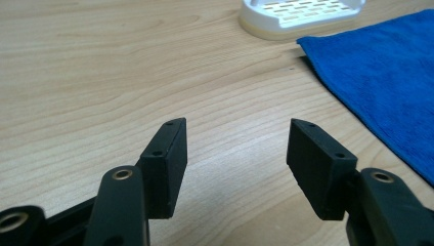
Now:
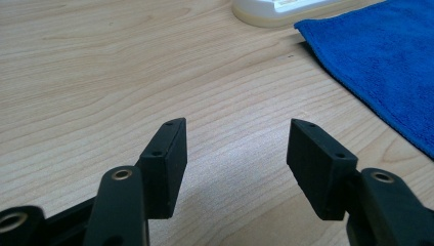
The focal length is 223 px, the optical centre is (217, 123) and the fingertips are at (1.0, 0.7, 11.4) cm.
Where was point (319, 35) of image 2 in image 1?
[318, 51]
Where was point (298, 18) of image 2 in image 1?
[299, 34]
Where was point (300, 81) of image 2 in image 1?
[300, 92]
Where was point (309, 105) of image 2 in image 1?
[308, 114]
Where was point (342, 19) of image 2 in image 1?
[338, 38]
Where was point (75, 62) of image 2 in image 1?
[90, 59]
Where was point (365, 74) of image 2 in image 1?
[358, 90]
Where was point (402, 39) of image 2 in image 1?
[390, 60]
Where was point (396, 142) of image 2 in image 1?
[382, 152]
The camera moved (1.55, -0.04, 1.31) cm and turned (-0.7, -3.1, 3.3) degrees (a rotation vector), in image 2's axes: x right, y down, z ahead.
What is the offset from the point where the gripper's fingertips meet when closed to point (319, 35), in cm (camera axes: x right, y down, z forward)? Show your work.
Same point in image 1: (318, 51)
Lens distortion: small
With the camera's turn undone = (318, 51) rotated by (0.7, 3.1, -3.3) degrees = (329, 40)
Disparity in x = 329 - 319 = 10 px
Pixels from centre = 329 - 217 = 112 px
Depth = (focal length * move right - pixels from centre * move ahead) / disparity = (223 * 1.55 - 112 * 1.31) / 10 = (345.65 - 146.72) / 10 = 198.93 / 10 = 19.9 cm
Right of the camera = (x - centre x) * depth / focal length = (319 - 217) * 19.9 / 223 = 9.1 cm
Down from the camera = (y - centre y) * depth / focal length = (35 - 123) * 19.9 / 223 = -7.9 cm
From the fingertips = (right, down, depth) - fingertips = (9.1, -7.9, 19.9) - (1.0, 0.7, 11.4) = (8.1, -8.6, 8.5) cm
Between the fingers? no
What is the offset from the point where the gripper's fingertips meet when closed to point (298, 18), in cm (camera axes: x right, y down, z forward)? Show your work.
Same point in image 1: (299, 34)
Lens distortion: small
With the camera's turn undone = (299, 34) rotated by (0.7, 3.1, -3.3) degrees = (308, 24)
Disparity in x = 308 - 298 = 10 px
Pixels from centre = 308 - 217 = 91 px
Depth = (focal length * move right - pixels from centre * move ahead) / disparity = (223 * 1.55 - 91 * 1.31) / 10 = (345.65 - 119.21) / 10 = 226.44 / 10 = 22.6 cm
Right of the camera = (x - centre x) * depth / focal length = (298 - 217) * 22.6 / 223 = 8.2 cm
Down from the camera = (y - centre y) * depth / focal length = (18 - 123) * 22.6 / 223 = -10.6 cm
From the fingertips = (right, down, depth) - fingertips = (8.2, -10.6, 22.6) - (1.0, 0.7, 11.4) = (7.2, -11.3, 11.2) cm
Between the fingers? no
